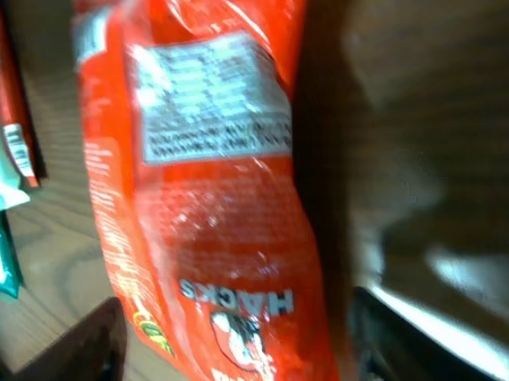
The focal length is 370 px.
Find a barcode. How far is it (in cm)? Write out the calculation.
Position in the image: (13, 129)
Endpoints: (10, 125), (27, 176)
Span in pixels = sqrt((27 - 10)^2 + (176 - 125)^2) = 54 px
Actual span ≈ 3.2 cm
Depth = focal length * actual span / span in pixels = 370 * 3.2 / 54 = 21.9 cm
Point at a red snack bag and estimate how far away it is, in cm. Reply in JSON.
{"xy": [187, 49], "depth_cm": 8.8}
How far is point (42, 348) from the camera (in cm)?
30.9
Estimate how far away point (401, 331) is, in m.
0.069
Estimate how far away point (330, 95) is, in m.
0.100
